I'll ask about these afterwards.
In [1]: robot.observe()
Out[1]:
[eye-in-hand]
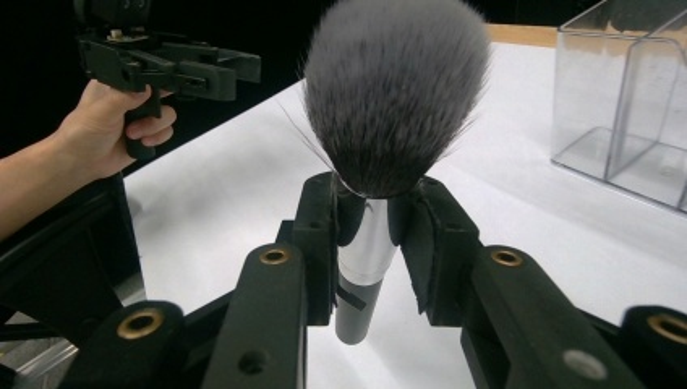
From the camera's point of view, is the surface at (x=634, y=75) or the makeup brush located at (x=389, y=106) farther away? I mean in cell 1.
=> the surface at (x=634, y=75)
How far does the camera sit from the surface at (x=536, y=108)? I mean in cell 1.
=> That's 12.9 in.
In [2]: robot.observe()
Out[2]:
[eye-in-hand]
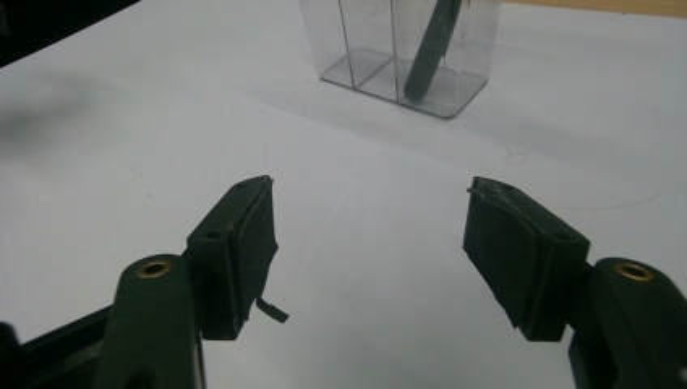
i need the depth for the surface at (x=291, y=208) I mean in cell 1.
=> Roughly 13.0 in from the viewpoint.
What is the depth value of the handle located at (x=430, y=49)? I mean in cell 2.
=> About 8.1 in.
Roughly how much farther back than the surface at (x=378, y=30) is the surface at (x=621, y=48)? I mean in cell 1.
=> 5.1 in farther.
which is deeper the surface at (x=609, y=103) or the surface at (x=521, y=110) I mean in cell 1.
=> Farther: the surface at (x=521, y=110)
